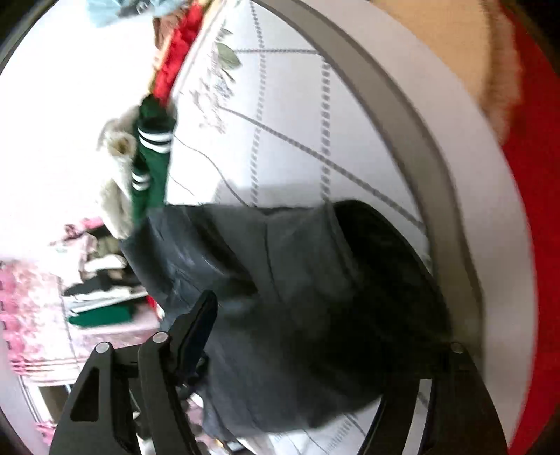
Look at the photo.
* **camera depth of the point at 295,237 (cm):** 11.3
* **nearest to cam (the point at 245,157|the point at 258,333):** point at 258,333
* **the point at 345,313 depth from viewpoint (cm):** 10.0
* **estimated depth of the point at 394,166 (cm):** 7.7
* **the point at 345,313 distance from the point at 356,115 (cm):** 9.4
